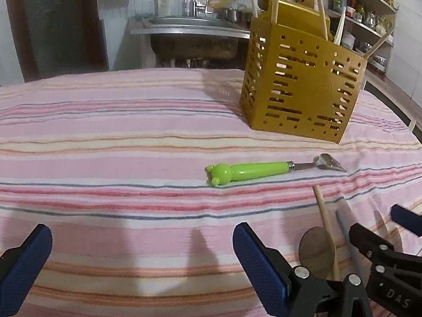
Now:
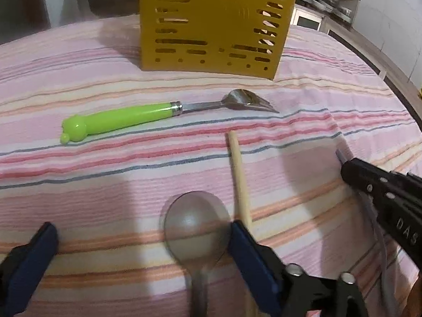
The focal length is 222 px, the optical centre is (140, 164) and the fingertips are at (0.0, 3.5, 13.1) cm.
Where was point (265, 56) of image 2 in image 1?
[336, 125]
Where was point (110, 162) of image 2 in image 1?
[252, 204]
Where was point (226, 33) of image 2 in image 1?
[316, 106]
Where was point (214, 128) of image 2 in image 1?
[312, 183]
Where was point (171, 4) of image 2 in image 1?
[284, 79]
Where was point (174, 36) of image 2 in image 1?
[281, 104]
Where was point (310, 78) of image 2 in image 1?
[362, 141]
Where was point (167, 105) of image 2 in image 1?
[286, 163]
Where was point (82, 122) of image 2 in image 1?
[229, 170]
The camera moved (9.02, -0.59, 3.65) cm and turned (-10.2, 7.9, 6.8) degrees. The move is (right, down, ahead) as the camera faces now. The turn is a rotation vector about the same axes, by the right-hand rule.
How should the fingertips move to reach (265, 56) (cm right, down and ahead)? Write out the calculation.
Same point in image 1: (336, 125)
Lens distortion: too large to triangulate
Estimated depth ≈ 18.5 cm
Right of the camera ≈ 13.0 cm
Down from the camera ≈ -11.2 cm
Offset = (right, down, depth) - fingertips = (13.0, -11.2, 18.5) - (0.0, 3.5, 13.1) = (13.0, -14.7, 5.4) cm
Between the fingers? no
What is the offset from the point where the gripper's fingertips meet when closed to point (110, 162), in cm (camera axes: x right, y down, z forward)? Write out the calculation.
Same point in image 1: (252, 204)
Lens distortion: too large to triangulate
Estimated depth ≈ 14.0 cm
Right of the camera = (x - centre x) * depth / focal length = (110 - 140) * 14.0 / 222 = -1.9 cm
Down from the camera = (y - centre y) * depth / focal length = (162 - 164) * 14.0 / 222 = -0.1 cm
Offset = (right, down, depth) - fingertips = (-1.9, -0.1, 14.0) - (0.0, 3.5, 13.1) = (-1.9, -3.6, 0.9) cm
Between the fingers? no
